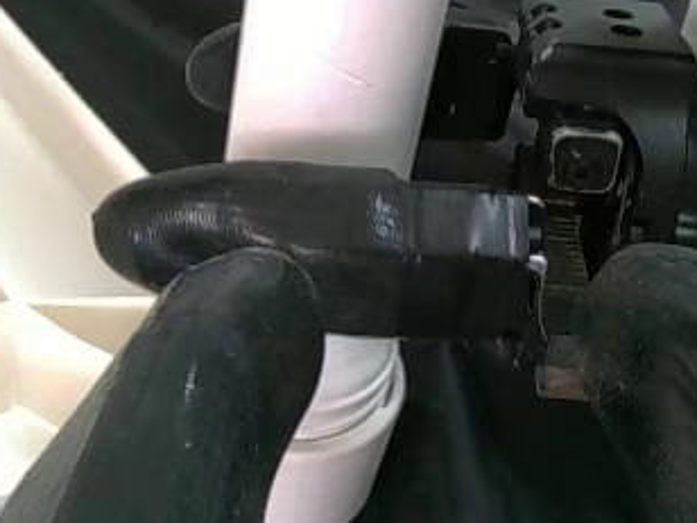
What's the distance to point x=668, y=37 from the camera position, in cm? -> I'd estimate 16.0 centimeters.
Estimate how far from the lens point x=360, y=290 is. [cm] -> I'd estimate 13.6 centimeters.
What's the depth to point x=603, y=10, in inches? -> It's about 6.7 inches away.
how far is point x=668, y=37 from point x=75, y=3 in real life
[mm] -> About 293 millimeters, straight-line.
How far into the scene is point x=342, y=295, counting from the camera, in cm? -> About 13.6 centimeters.
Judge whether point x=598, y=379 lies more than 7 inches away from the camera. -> no
